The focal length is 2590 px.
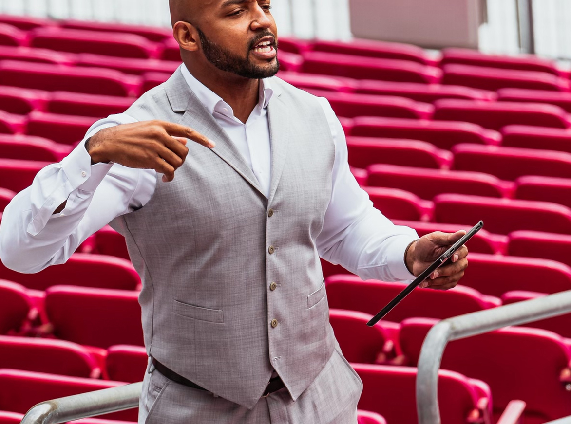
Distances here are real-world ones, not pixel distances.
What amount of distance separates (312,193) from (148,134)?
63cm

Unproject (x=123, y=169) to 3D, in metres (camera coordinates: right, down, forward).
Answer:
(-0.29, -0.08, 4.59)

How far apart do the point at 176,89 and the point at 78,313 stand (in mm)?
3849

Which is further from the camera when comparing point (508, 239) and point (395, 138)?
point (395, 138)

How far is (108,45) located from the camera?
16158 millimetres

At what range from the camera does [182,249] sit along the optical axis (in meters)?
4.65

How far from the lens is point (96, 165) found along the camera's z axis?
4392 millimetres

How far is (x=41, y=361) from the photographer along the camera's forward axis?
7.78 m

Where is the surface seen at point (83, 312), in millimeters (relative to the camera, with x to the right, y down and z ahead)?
(-675, 336, 8644)

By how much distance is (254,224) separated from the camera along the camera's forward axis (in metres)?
4.67

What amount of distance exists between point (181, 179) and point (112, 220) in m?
0.21

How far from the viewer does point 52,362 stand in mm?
7752

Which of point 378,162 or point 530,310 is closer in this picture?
point 530,310

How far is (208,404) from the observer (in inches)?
188

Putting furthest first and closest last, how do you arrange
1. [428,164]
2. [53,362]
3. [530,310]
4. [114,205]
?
[428,164], [53,362], [530,310], [114,205]

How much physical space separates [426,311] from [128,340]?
3.27 feet

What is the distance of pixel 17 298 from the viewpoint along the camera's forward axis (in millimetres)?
8650

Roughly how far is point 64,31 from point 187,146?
12.2m

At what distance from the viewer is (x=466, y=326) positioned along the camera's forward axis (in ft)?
19.8

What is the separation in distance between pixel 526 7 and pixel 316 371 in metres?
13.0

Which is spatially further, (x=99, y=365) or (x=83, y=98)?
(x=83, y=98)

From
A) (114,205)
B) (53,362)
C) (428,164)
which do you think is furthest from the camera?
(428,164)

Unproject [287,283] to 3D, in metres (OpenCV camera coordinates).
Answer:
(0.00, 0.13, 4.75)
